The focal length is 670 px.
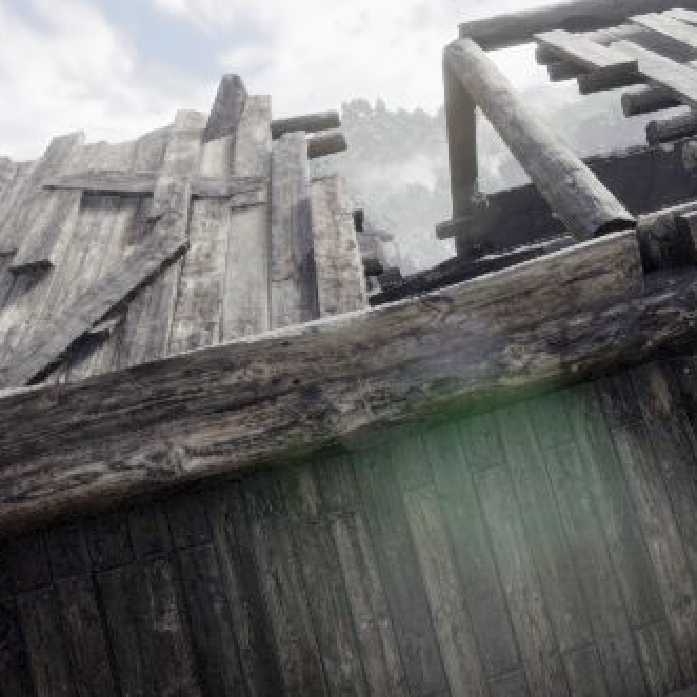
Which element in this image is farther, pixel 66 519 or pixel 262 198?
pixel 262 198

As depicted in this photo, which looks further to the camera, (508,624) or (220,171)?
(220,171)

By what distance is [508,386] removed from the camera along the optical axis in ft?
13.8

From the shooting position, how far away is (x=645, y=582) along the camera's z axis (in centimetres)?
429

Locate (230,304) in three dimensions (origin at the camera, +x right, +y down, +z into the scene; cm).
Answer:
(-95, -40, 581)

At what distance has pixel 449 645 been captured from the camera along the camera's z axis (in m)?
4.42

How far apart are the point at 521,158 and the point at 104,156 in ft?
16.2

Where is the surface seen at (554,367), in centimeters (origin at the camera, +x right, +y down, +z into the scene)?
(132, 11, 418)

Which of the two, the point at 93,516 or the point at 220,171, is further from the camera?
the point at 220,171

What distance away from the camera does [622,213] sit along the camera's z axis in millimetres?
4632

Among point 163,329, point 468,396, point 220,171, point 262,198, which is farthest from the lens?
point 220,171

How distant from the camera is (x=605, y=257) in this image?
4196 millimetres

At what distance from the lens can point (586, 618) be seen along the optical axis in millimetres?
4338

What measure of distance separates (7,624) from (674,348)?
442 cm

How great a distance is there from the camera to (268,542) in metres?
4.46

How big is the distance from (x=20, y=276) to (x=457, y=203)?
7026 millimetres

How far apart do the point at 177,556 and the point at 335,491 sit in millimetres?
1034

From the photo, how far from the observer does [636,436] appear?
14.0ft

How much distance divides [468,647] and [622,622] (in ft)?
3.27

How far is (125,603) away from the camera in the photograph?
14.9ft

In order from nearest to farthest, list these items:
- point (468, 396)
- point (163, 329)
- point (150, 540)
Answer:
1. point (468, 396)
2. point (150, 540)
3. point (163, 329)

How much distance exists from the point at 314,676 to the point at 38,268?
14.4 feet

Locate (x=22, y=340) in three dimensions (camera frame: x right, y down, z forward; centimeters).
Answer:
(-266, -12, 605)
